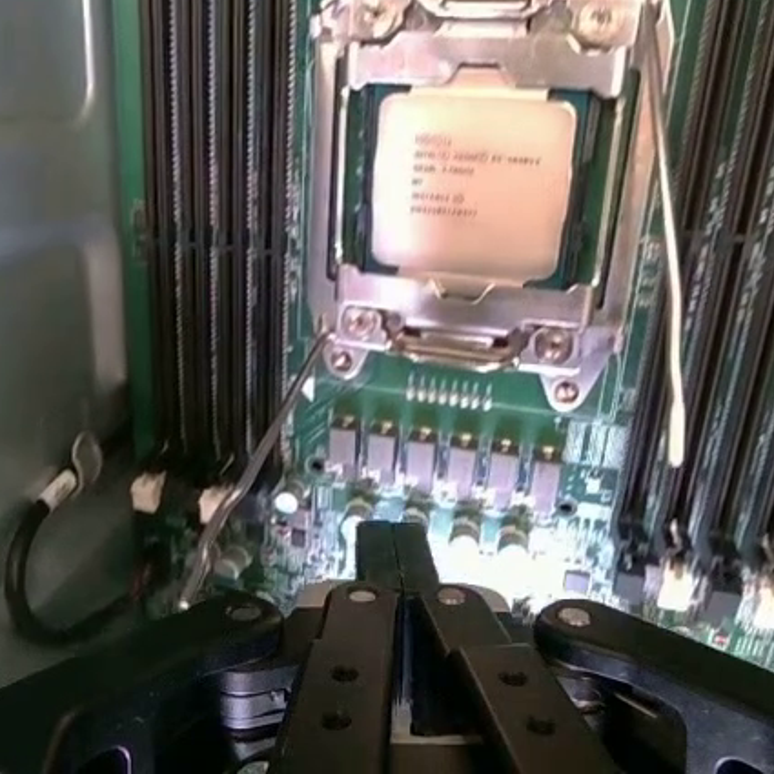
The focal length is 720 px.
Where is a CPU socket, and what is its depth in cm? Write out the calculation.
Pixel: (485, 141)
Opposite edges: (311, 168), (653, 171)
Apparent span = √((653 − 311)² + (171 − 168)²) = 342 px
Actual span ≈ 7.8 cm
Depth = focal length × actual span / apparent span = 720 × 7.8 / 342 = 16.4 cm
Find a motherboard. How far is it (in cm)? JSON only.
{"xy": [569, 162], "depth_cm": 15.3}
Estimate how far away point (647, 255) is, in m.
0.161
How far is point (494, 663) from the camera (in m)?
0.087
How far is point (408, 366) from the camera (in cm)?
18.6
